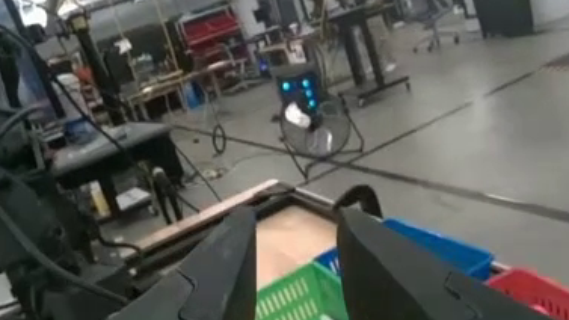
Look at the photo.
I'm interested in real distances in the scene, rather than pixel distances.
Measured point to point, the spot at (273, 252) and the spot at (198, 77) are 440.9 cm apart.
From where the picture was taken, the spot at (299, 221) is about 79.8 cm away.
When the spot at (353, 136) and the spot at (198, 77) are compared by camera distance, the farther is the spot at (198, 77).
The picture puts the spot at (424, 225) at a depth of 241.7 cm.
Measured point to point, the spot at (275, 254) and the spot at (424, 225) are 184.4 cm apart.
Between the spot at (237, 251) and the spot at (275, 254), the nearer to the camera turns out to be the spot at (237, 251).
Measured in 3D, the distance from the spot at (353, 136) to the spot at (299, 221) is 317.9 cm.
